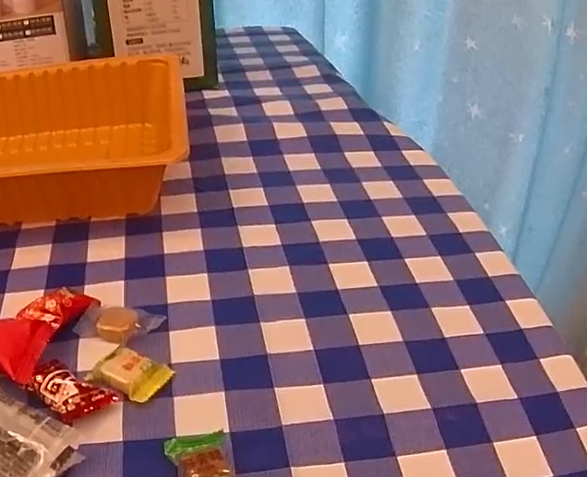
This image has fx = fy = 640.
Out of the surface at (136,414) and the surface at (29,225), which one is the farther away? The surface at (29,225).
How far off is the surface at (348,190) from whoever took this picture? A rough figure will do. 54 cm.
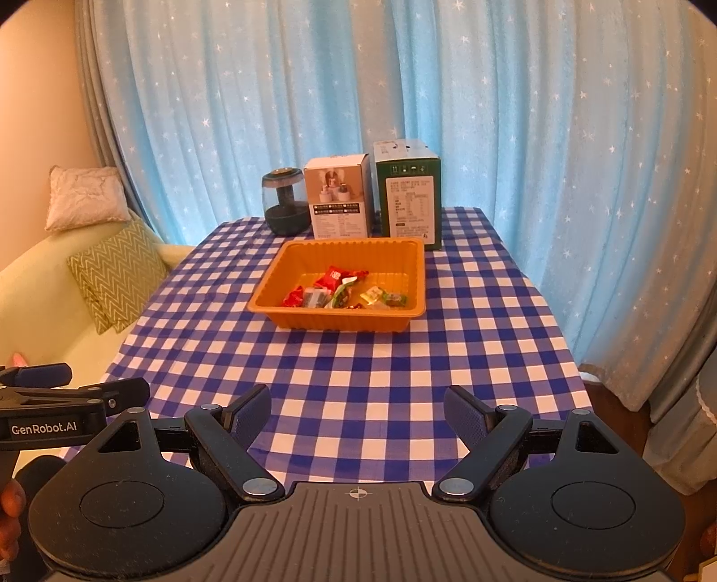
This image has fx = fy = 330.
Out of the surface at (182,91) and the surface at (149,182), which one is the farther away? The surface at (149,182).
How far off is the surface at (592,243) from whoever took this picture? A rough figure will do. 80 cm.
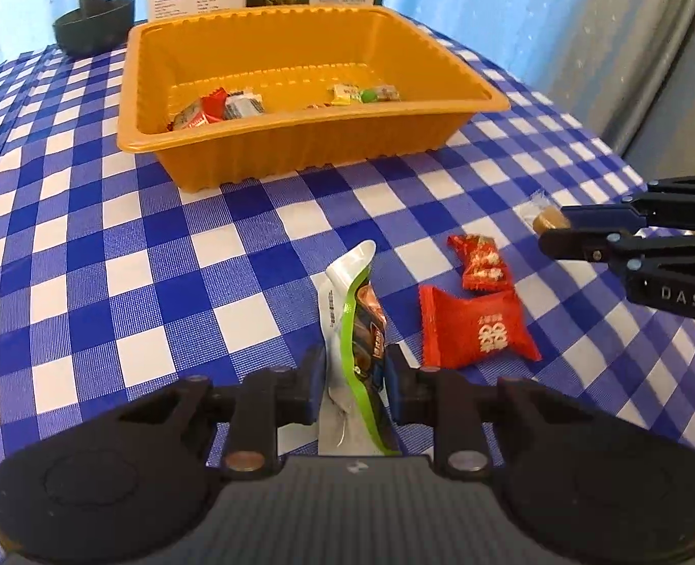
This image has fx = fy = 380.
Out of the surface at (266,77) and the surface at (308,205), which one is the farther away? The surface at (266,77).
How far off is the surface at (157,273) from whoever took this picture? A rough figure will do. 19 cm.
